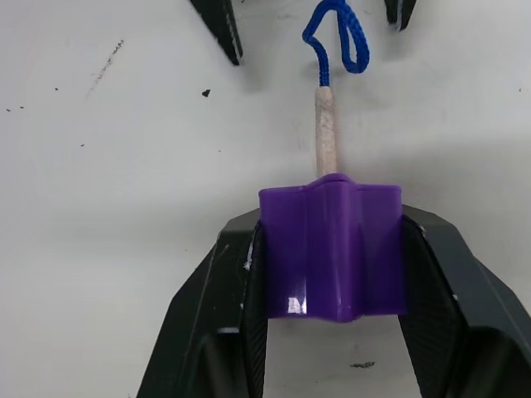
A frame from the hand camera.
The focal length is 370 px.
Operator: Could you tell me the width of the purple block, in cm?
Robot: 3 cm
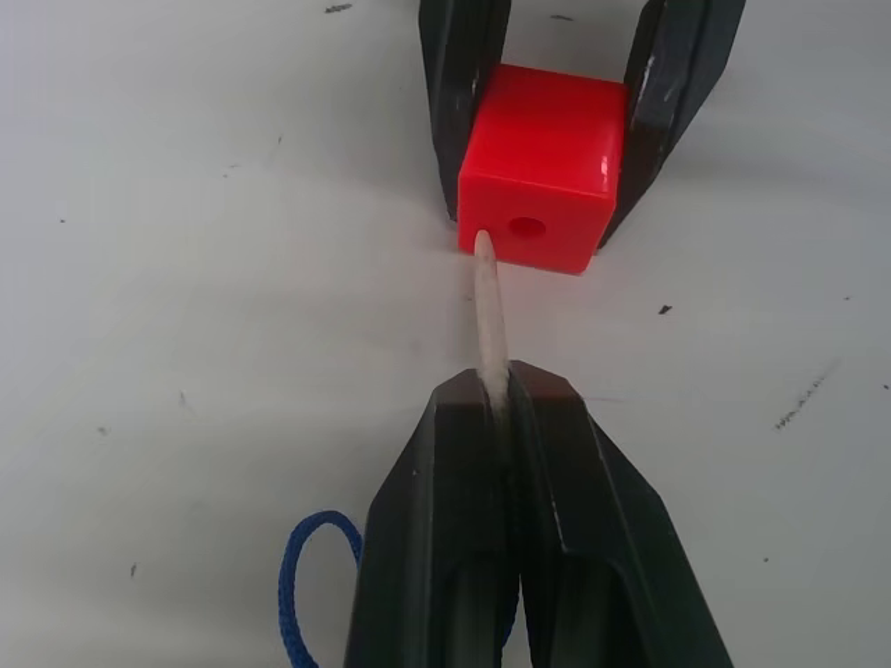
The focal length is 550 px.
Operator: Could you tell me the width of the small red plastic block, in cm?
Robot: 3 cm
